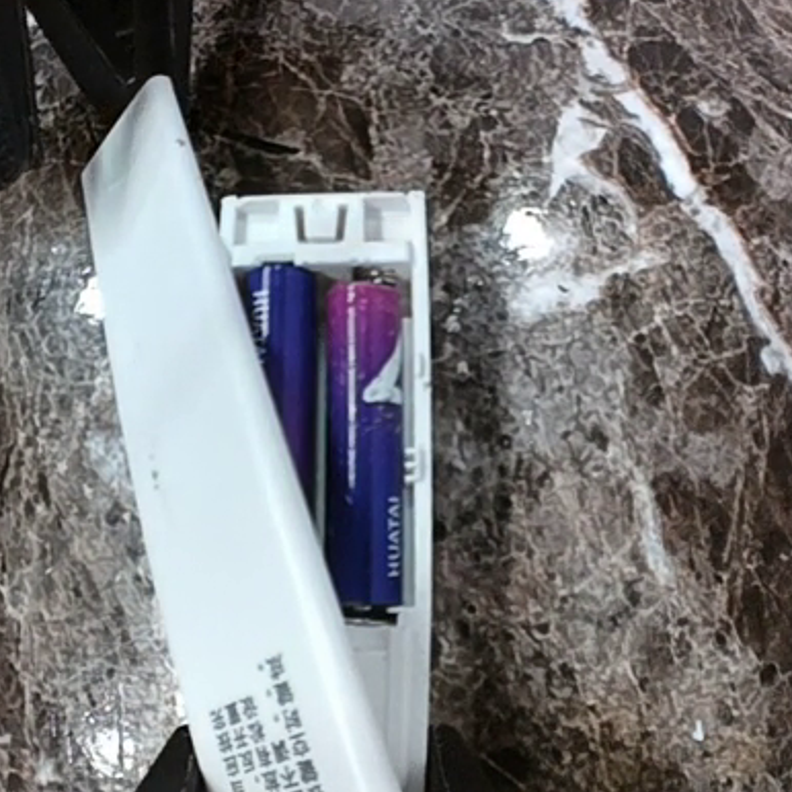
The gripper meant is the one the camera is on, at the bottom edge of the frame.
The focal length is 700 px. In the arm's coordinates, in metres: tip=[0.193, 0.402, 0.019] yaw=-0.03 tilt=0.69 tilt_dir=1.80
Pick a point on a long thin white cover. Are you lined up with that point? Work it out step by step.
Long thin white cover: pixel (200, 464)
Going straight down, the gripper lands at: (315, 759)
Error right in the picture ≈ -0.009 m
Error up in the picture ≈ 0.042 m
Picture right, in the arm's axes = (cos(yaw), sin(yaw)) = (cos(-0.03), sin(-0.03)) = (1.000, -0.030)
Picture up, in the arm's axes = (-sin(yaw), cos(yaw)) = (0.030, 1.000)
Move = error right · picture right + error up · picture up = -0.009 · (1.000, -0.030) + 0.042 · (0.030, 1.000) = (-0.008, 0.042) m
Goal = tip + move = (0.193, 0.402) + (-0.008, 0.042) = (0.185, 0.444) m
Distance to move = √((-0.008)² + 0.042²) = 0.043 m
Lined up (within 0.02 m)? 0.043 ≥ 0.02, so no
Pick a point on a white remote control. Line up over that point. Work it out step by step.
White remote control: pixel (314, 220)
Going straight down, the gripper lands at: (315, 759)
Error right in the picture ≈ 0.004 m
Error up in the picture ≈ 0.075 m
Picture right, in the arm's axes = (cos(yaw), sin(yaw)) = (cos(-0.03), sin(-0.03)) = (1.000, -0.030)
Picture up, in the arm's axes = (-sin(yaw), cos(yaw)) = (0.030, 1.000)
Move = error right · picture right + error up · picture up = 0.004 · (1.000, -0.030) + 0.075 · (0.030, 1.000) = (0.006, 0.075) m
Goal = tip + move = (0.193, 0.402) + (0.006, 0.075) = (0.199, 0.477) m
Distance to move = √(0.006² + 0.075²) = 0.075 m
Lined up already (within 0.02 m)? 0.075 ≥ 0.02, so no
